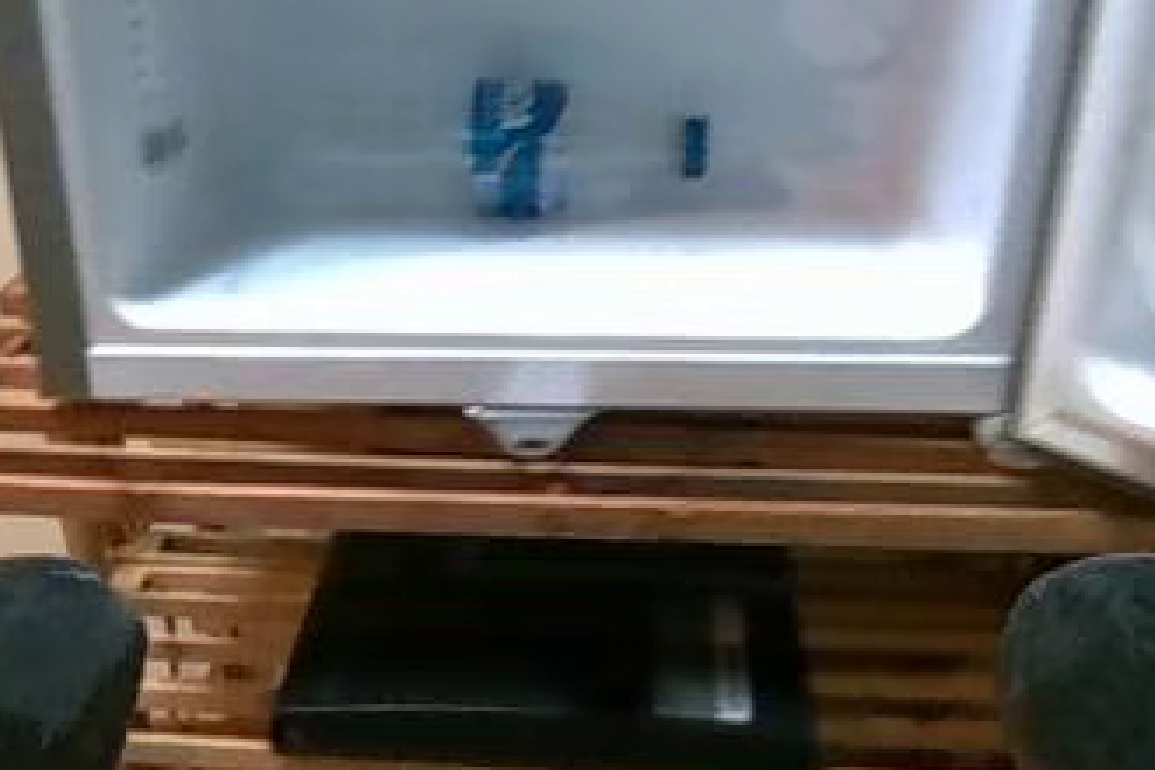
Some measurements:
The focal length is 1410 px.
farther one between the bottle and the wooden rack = the bottle
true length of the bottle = 6.8 cm
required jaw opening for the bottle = 4.2 cm
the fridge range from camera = 69.5 cm
